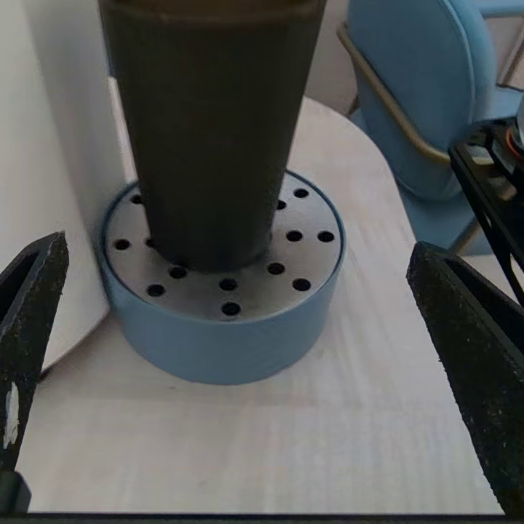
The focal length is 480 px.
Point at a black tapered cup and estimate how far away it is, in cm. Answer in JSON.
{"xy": [205, 131], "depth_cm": 16.9}
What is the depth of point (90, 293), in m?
0.23
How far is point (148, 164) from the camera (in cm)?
19.3
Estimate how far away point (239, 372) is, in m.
0.23
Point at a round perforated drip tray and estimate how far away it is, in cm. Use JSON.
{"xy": [231, 342], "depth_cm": 21.2}
